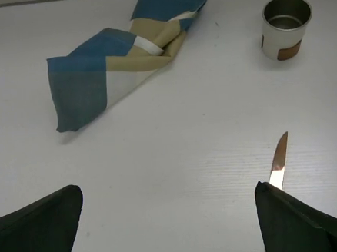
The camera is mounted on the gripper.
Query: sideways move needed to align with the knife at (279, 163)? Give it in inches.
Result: My estimate is 6.5 inches to the right.
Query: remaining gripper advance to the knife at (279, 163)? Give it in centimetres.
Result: Estimated 21.0 centimetres.
